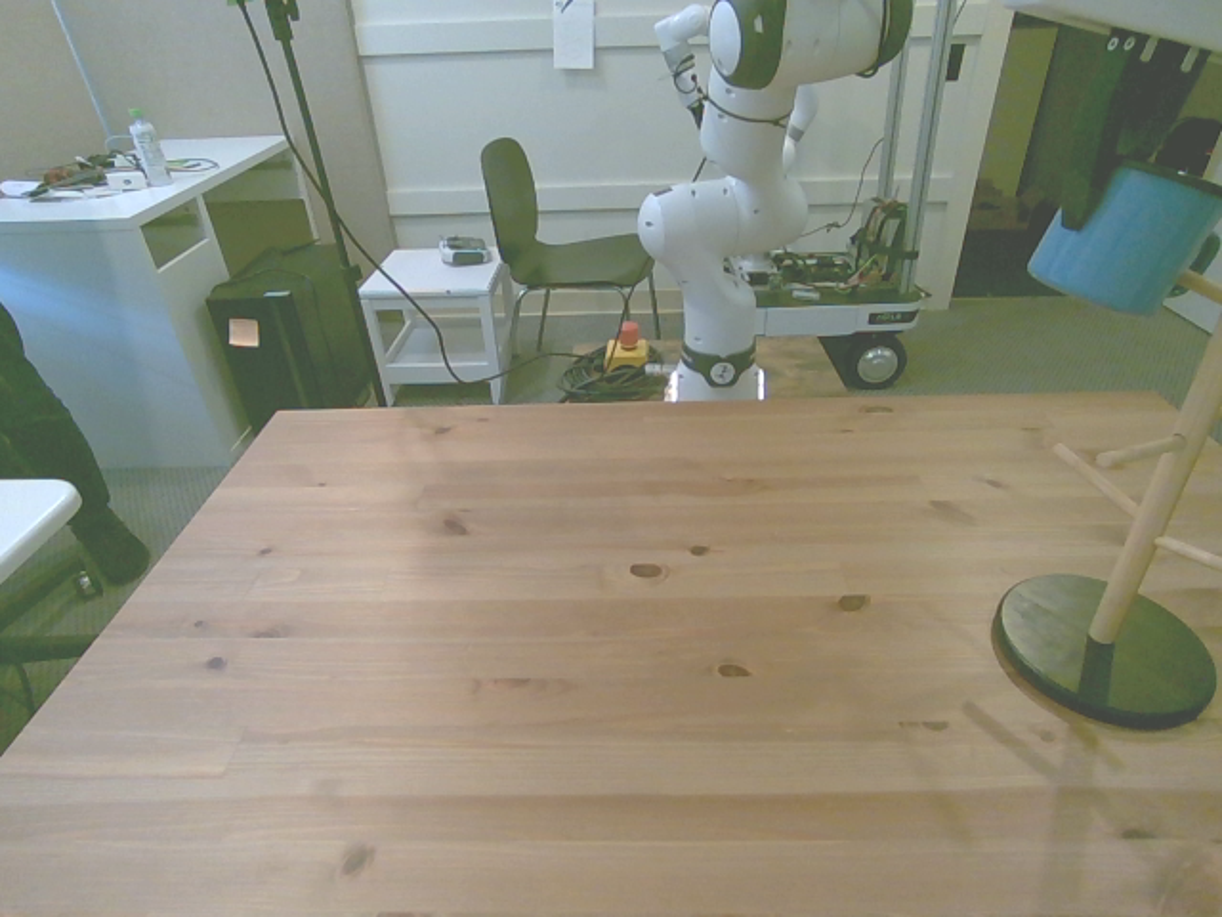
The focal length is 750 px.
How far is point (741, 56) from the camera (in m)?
0.75
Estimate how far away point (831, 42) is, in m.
0.75
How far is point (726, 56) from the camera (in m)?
0.76
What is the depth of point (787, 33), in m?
0.73
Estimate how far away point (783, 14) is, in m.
0.73
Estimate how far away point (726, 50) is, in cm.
75.9
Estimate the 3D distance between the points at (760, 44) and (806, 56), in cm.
5.4
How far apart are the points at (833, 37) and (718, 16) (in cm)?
11.7
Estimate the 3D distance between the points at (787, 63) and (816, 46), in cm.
3.1
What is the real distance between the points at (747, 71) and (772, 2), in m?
0.06
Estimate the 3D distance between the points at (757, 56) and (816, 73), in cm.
7.9
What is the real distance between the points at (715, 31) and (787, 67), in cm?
8.3
